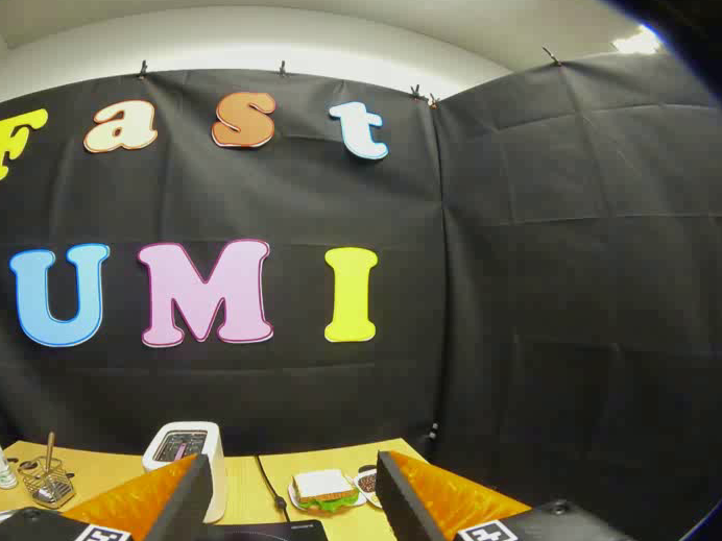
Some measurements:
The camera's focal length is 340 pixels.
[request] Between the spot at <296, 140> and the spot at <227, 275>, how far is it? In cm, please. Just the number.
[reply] 57.0
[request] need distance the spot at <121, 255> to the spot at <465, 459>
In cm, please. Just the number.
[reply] 133.5
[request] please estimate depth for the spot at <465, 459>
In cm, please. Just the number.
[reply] 95.3
